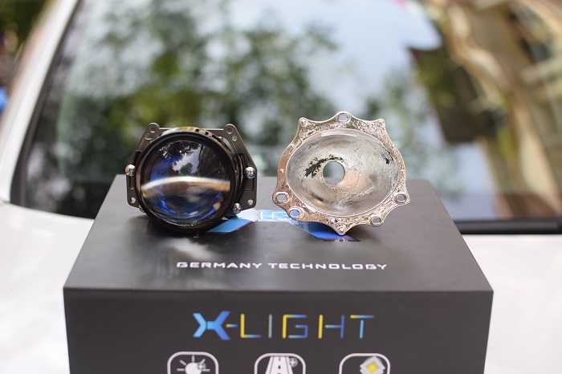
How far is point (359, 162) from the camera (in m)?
0.630
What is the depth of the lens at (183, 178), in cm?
68.9
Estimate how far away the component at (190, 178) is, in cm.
68.9
